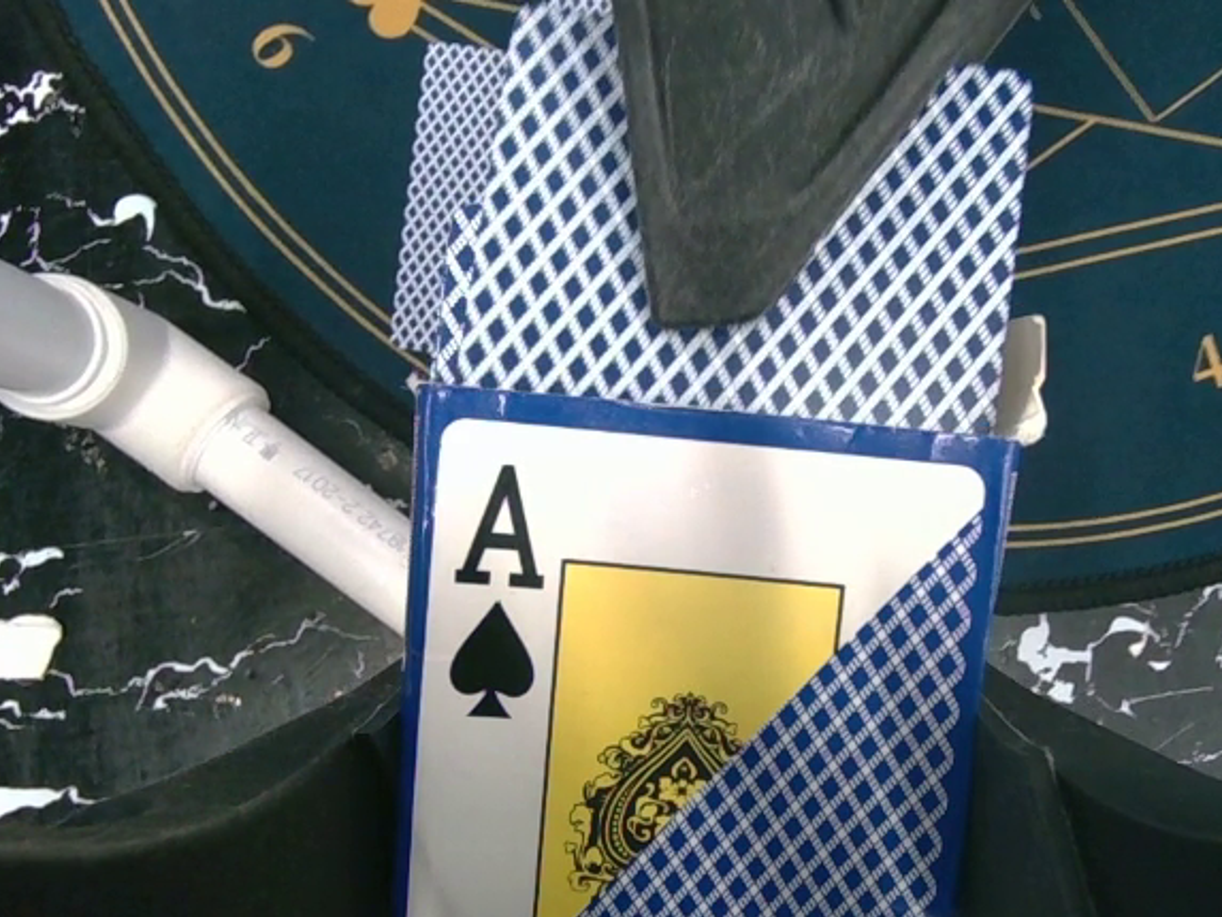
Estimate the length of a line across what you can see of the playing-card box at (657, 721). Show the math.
Physical size: about 6.2 cm
Edges: (408, 701), (970, 747)
Apparent size = sqrt((970 - 408)^2 + (747 - 701)^2) = 564 px
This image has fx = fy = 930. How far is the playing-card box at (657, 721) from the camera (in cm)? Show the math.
Depth = focal length * physical size / apparent size = 930 * 6.2 / 564 = 10.2 cm
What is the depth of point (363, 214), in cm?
25.7
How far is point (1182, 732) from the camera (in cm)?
27.1
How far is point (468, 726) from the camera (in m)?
0.101
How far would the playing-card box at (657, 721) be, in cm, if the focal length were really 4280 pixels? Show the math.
Depth = focal length * physical size / apparent size = 4280 * 6.2 / 564 = 47.0 cm
